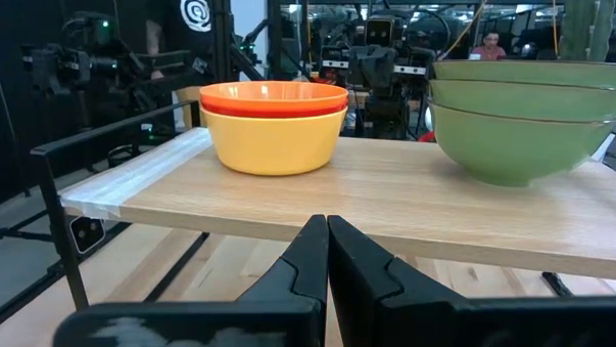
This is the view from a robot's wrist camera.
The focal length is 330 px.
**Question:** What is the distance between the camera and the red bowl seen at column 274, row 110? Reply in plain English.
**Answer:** Looks like 226 mm.

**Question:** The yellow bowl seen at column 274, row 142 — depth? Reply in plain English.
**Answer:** The camera is 233 mm from the yellow bowl seen at column 274, row 142.

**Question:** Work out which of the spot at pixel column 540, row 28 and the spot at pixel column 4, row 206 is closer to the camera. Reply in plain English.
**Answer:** It looks like the spot at pixel column 4, row 206 is nearer.

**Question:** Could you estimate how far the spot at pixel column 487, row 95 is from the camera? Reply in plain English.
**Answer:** 200 mm or so.

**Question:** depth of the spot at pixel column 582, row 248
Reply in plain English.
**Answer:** It's 172 mm away.

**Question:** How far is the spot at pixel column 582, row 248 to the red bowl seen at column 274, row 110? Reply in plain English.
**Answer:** Best guess: 191 mm.

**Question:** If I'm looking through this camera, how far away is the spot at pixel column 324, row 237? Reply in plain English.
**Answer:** Depth: 85 mm.

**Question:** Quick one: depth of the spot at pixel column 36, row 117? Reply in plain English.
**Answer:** Roughly 2426 mm from the viewpoint.

